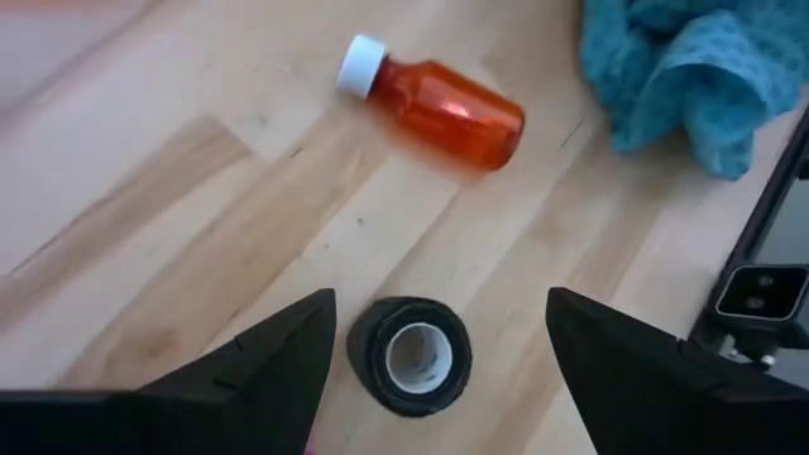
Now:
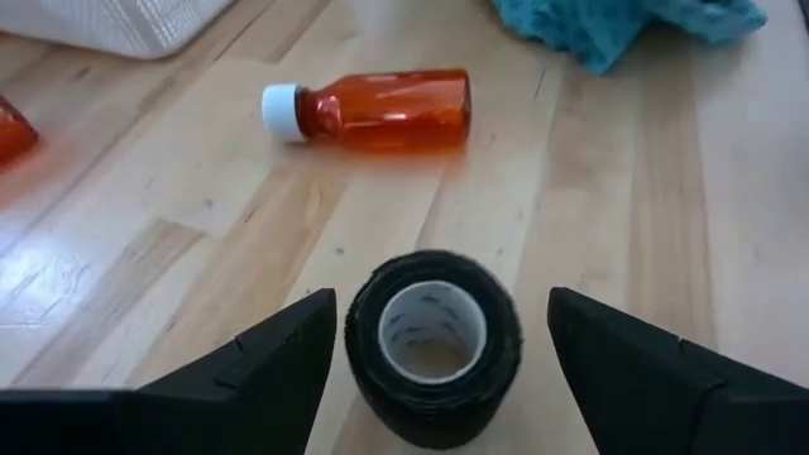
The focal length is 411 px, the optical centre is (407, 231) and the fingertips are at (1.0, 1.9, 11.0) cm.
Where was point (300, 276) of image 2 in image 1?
[322, 231]
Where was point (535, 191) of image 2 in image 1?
[518, 233]
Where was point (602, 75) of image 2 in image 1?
[620, 152]
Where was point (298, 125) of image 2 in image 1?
[371, 88]
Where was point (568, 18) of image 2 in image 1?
[627, 88]
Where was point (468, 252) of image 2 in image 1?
[454, 259]
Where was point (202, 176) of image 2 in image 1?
[259, 86]
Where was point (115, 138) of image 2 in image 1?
out of view
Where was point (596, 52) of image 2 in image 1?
[625, 127]
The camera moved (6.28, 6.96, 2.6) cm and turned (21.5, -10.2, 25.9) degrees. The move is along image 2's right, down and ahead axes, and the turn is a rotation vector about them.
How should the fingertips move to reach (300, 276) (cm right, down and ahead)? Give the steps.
Match in image 1: (322, 231)
Lens distortion: small
Corrected for the turn = (322, 231) rotated by (-21.5, 10.2, -25.9) degrees = (436, 410)
Parallax in x = 436 − 300 = 136 px
Pixels from centre = 436 − 407 = 29 px
Depth = (focal length × move right − pixels from centre × move ahead) / parallax = (411 × 6.28 − 29 × 2.6) / 136 = (2581.08 − 75.4) / 136 = 2505.68 / 136 = 18.4 cm
Right of the camera = (x − centre x) × depth / focal length = (300 − 407) × 18.4 / 411 = -4.8 cm
Down from the camera = (y − centre y) × depth / focal length = (276 − 231) × 18.4 / 411 = 2.0 cm
Offset = (right, down, depth) − fingertips = (-4.8, 2.0, 18.4) − (1.0, 1.9, 11.0) = (-5.8, 0.1, 7.4) cm
Between the fingers? no
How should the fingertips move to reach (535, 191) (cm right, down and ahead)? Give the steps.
Match in image 1: (518, 233)
Lens distortion: small
Corrected for the turn = (518, 233) rotated by (-21.5, 10.2, -25.9) degrees = (633, 320)
Parallax in y = 320 − 191 = 129 px
Pixels from centre = 320 − 231 = 89 px
Depth = (focal length × move down − pixels from centre × move ahead) / parallax = (411 × 6.96 − 89 × 2.6) / 129 = (2860.56 − 231.4) / 129 = 2629.16 / 129 = 20.4 cm
Right of the camera = (x − centre x) × depth / focal length = (535 − 407) × 20.4 / 411 = 6.4 cm
Down from the camera = (y − centre y) × depth / focal length = (191 − 231) × 20.4 / 411 = -2.0 cm
Offset = (right, down, depth) − fingertips = (6.4, -2.0, 20.4) − (1.0, 1.9, 11.0) = (5.4, -3.9, 9.4) cm
Between the fingers? no
